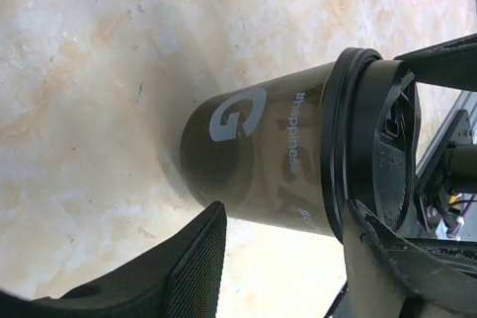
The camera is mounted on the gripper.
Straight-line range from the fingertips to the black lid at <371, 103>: 0.052 m.
